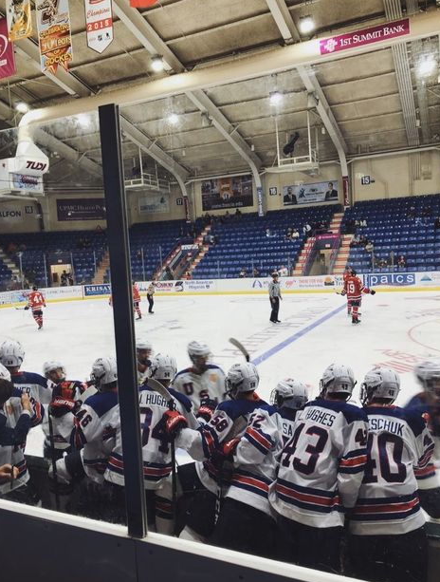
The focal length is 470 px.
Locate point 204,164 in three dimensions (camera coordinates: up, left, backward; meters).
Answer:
(0.89, 0.11, -3.32)

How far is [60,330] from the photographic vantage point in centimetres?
672

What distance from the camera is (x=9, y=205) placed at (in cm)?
202

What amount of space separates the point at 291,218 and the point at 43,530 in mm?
3491

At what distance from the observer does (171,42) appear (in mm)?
5169

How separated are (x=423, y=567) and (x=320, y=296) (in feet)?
24.8

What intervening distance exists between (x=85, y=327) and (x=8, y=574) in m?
2.87

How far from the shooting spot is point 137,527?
135 cm

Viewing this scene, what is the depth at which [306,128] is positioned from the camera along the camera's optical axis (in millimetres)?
3643

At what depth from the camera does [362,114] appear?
438 cm

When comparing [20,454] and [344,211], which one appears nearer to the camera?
[20,454]

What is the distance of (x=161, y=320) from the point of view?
23.2 ft

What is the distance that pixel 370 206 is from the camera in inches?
173

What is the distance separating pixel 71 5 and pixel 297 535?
286 centimetres

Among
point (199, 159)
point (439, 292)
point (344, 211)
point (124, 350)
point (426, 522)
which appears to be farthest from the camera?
point (439, 292)

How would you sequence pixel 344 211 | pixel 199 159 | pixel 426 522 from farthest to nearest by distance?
1. pixel 344 211
2. pixel 199 159
3. pixel 426 522

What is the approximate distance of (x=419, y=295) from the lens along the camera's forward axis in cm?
946

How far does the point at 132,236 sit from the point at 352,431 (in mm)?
907

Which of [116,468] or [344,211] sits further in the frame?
[344,211]

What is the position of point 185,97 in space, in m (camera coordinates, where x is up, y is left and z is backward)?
(1.00, 0.18, -2.42)

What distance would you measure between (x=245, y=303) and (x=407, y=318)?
2962 mm

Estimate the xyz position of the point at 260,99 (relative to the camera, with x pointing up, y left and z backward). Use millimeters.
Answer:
(1533, -322, -3755)

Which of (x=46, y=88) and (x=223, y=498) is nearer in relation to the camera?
(x=223, y=498)
